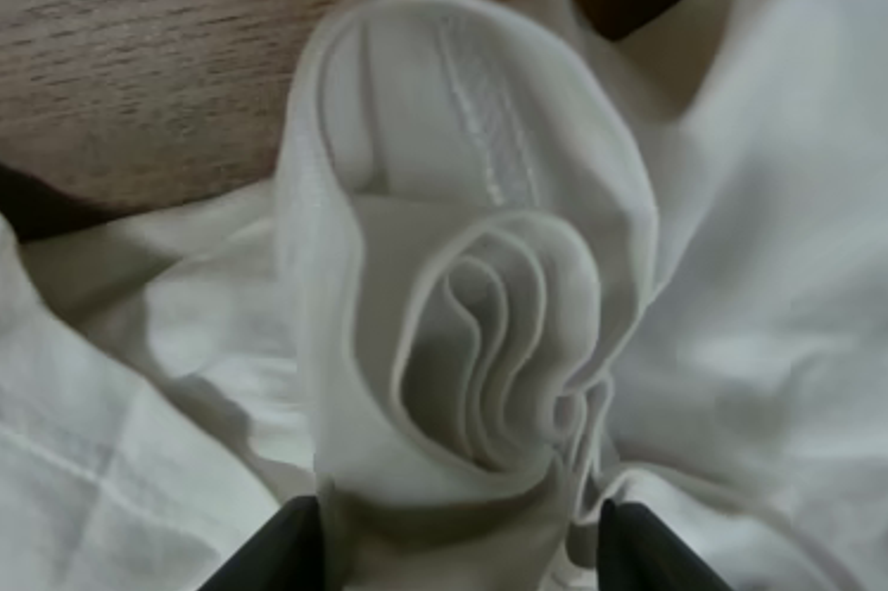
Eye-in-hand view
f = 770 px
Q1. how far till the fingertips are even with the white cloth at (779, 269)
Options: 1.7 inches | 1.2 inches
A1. 1.7 inches

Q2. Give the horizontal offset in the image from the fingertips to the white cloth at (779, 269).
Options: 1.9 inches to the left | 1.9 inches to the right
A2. 1.9 inches to the right

